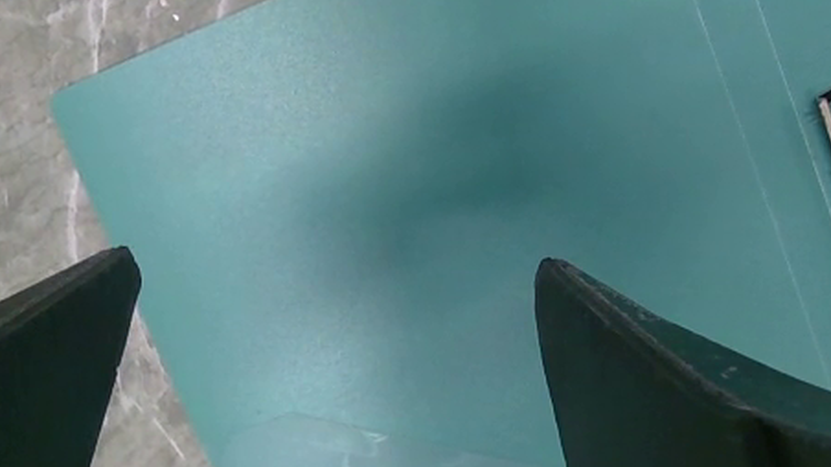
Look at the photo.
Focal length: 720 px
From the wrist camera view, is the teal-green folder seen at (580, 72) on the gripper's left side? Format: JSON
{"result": false}
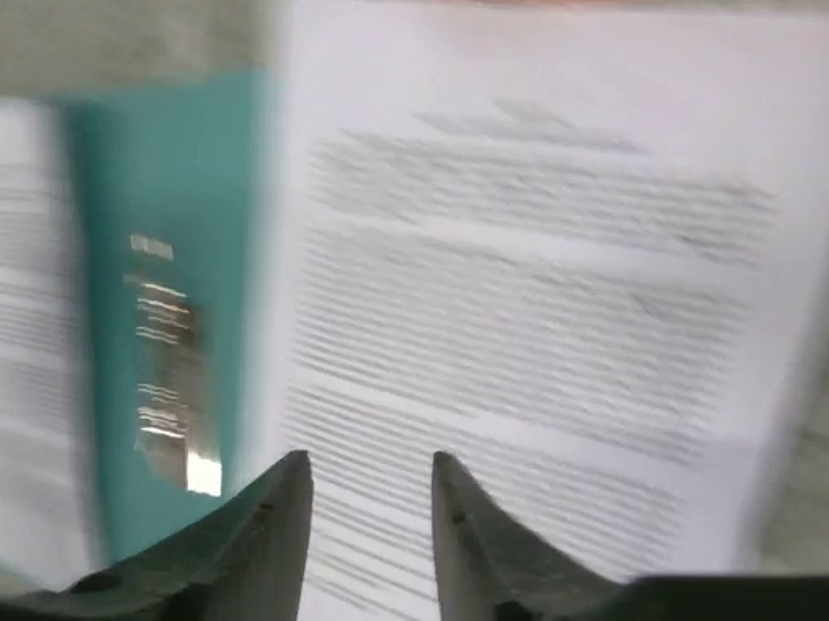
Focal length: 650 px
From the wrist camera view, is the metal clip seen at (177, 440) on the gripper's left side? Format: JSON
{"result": true}
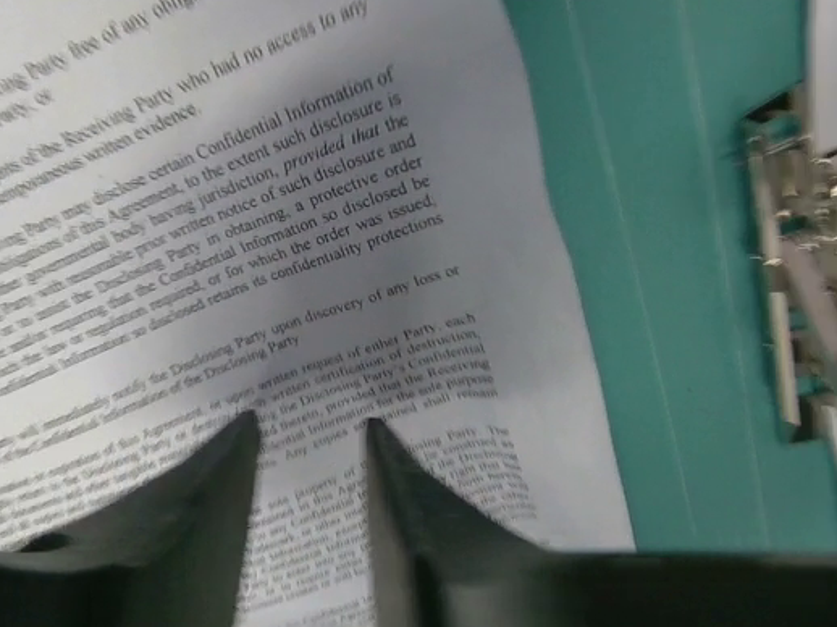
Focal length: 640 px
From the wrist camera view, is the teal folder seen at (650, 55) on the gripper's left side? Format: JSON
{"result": false}
